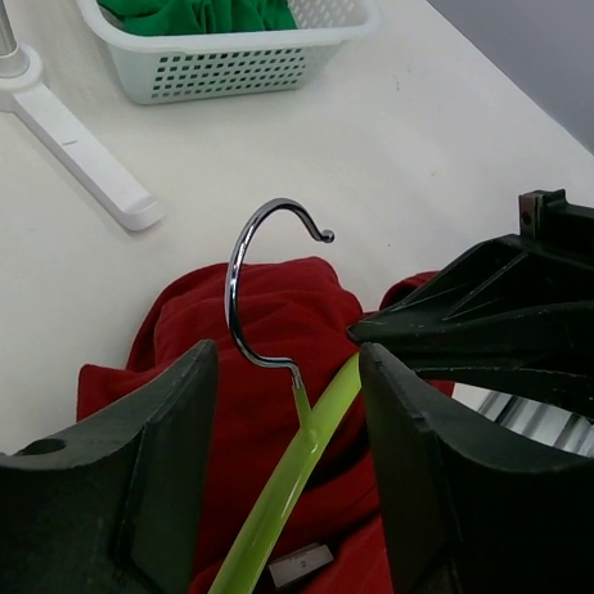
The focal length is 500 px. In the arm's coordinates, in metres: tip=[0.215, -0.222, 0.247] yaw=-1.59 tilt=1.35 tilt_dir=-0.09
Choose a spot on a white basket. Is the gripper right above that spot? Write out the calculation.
White basket: at (161, 70)
Spot straight below the gripper: (246, 405)
Gap right in the picture ≈ -0.065 m
Gap up in the picture ≈ 0.298 m
Picture right, in the arm's axes = (cos(yaw), sin(yaw)) = (cos(-1.59), sin(-1.59)) = (-0.019, -1.000)
Picture up, in the arm's axes = (-sin(yaw), cos(yaw)) = (1.000, -0.019)
Move = gap right × picture right + gap up × picture up = -0.065 × (-0.019, -1.000) + 0.298 × (1.000, -0.019) = (0.299, 0.059) m
New position = tip + move = (0.215, -0.222) + (0.299, 0.059) = (0.514, -0.163) m
Distance to move = √(0.299² + 0.059²) = 0.305 m
Lined up (within 0.02 m)? 0.305 ≥ 0.02, so no
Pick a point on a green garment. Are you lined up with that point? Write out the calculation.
Green garment: at (152, 5)
Spot straight below the gripper: (246, 405)
Gap right in the picture ≈ -0.080 m
Gap up in the picture ≈ 0.344 m
Picture right, in the arm's axes = (cos(yaw), sin(yaw)) = (cos(-1.59), sin(-1.59)) = (-0.019, -1.000)
Picture up, in the arm's axes = (-sin(yaw), cos(yaw)) = (1.000, -0.019)
Move = gap right × picture right + gap up × picture up = -0.080 × (-0.019, -1.000) + 0.344 × (1.000, -0.019) = (0.346, 0.073) m
New position = tip + move = (0.215, -0.222) + (0.346, 0.073) = (0.561, -0.149) m
Distance to move = √(0.346² + 0.073²) = 0.354 m
Lined up (within 0.02 m)? 0.354 ≥ 0.02, so no
